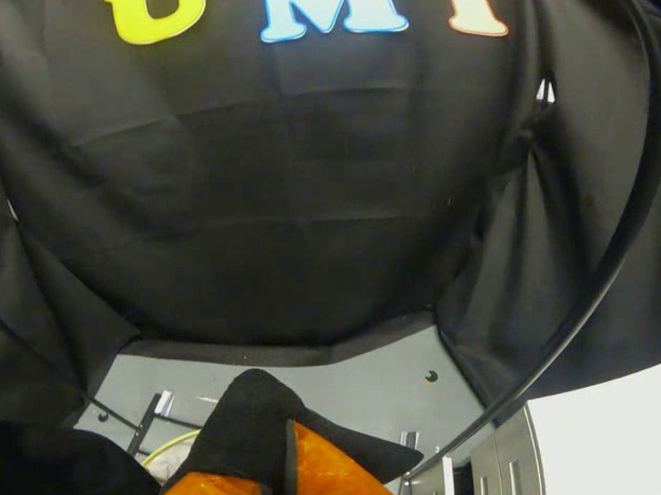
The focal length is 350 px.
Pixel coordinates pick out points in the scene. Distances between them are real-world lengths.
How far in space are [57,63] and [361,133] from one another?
33.05 inches

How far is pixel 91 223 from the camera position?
78.2cm

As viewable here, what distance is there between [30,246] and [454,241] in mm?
1326

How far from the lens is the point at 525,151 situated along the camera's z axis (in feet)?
2.743

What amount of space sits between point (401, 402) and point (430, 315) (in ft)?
1.340

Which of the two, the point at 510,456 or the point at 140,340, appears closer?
the point at 510,456

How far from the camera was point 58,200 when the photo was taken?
72.7 centimetres

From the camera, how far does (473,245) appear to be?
1084 mm

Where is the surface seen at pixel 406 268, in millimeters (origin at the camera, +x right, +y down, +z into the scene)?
(243, 72, 1054)

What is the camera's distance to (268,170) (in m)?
0.802

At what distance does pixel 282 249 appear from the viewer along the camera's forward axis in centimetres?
91.6

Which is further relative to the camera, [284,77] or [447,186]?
[447,186]

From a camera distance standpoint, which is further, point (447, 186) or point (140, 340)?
point (140, 340)

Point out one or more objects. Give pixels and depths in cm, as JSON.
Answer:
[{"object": "pale curve", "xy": [172, 443], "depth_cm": 49.7}]

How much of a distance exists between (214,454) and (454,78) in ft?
2.958

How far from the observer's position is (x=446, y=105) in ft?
2.446

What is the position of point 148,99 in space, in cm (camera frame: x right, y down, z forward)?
(-42.5, -43.3, 67.6)

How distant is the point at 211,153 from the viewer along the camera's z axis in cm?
76.5
